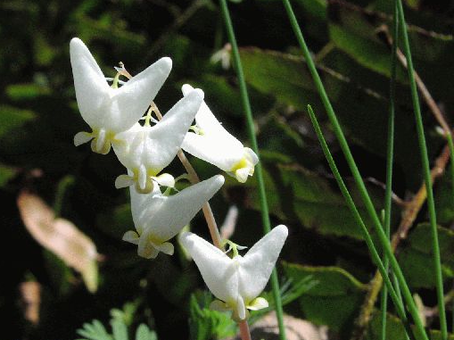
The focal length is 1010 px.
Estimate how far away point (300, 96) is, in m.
0.263
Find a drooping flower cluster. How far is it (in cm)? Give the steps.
Position in the image: (155, 156)
Edges: (78, 38), (262, 306)
Size in the image = √((262 - 78)² + (306 - 38)²) = 325 px
Real size ≈ 5.8 cm
Distance from the camera = focal length · real size / size in the image = 1010 · 5.8 / 325 = 18.0 cm
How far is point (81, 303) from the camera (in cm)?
29.1
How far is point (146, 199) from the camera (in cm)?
18.5
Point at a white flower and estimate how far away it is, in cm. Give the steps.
Position in the image: (112, 98)
Edges: (74, 137), (169, 58)
Size in the image = √((169 - 74)² + (137 - 58)²) = 124 px
Real size ≈ 2.2 cm
Distance from the camera = focal length · real size / size in the image = 1010 · 2.2 / 124 = 17.9 cm
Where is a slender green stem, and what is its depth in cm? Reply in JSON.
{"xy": [388, 215], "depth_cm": 19.5}
